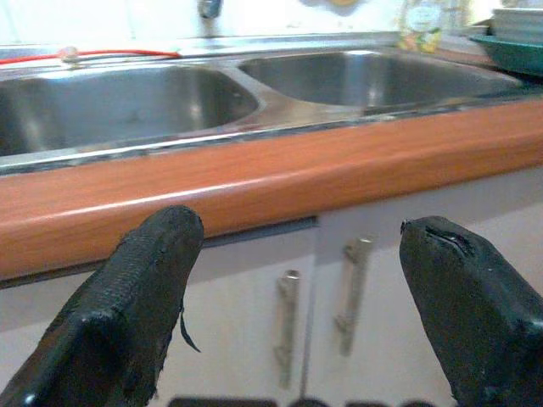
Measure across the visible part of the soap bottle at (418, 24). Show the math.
Physical span ~ 8.1 cm
Edges: (399, 24), (440, 26)
Span in the image = sqrt((440 - 399)**2 + (26 - 24)**2) = 41 px
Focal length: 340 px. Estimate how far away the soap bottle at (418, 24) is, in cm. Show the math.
Distance = focal length * physical span / span in the image = 340 * 8.1 / 41 = 67.2 cm
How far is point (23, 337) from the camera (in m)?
0.213
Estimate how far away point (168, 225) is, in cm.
8.4
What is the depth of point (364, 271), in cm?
30.2
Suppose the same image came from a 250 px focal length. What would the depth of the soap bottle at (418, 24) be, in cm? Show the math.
Distance = focal length * physical span / span in the image = 250 * 8.1 / 41 = 49.4 cm
